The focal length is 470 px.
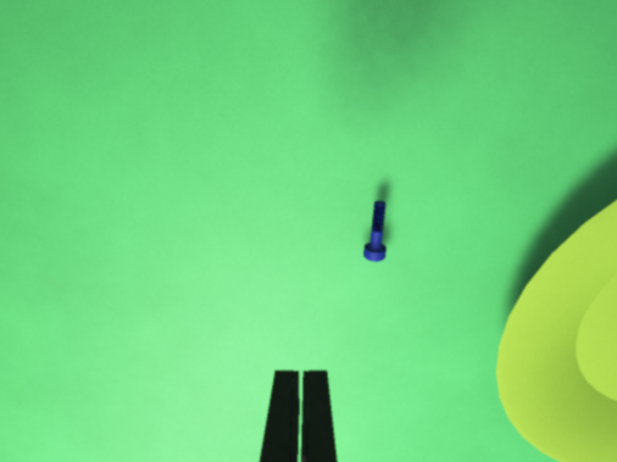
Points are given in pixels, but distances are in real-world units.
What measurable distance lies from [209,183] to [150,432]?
15.8cm

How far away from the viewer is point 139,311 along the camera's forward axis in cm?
22.1

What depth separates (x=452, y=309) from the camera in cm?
21.6

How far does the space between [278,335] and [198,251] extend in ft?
0.189

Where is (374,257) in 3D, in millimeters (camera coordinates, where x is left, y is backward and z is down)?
(-27, -193, 11)

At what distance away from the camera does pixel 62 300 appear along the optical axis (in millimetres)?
219

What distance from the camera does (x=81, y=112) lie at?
7.01 inches

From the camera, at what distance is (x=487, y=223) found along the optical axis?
0.640 feet

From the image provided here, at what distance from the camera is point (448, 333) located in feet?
0.730

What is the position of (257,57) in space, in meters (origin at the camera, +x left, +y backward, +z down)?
(0.018, -0.168, -0.061)

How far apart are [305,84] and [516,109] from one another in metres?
0.078

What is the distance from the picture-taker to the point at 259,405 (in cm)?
24.8

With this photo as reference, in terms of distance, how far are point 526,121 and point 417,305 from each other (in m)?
0.091

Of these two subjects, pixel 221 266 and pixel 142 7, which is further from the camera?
pixel 221 266

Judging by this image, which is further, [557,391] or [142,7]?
[557,391]

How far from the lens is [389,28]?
162 millimetres
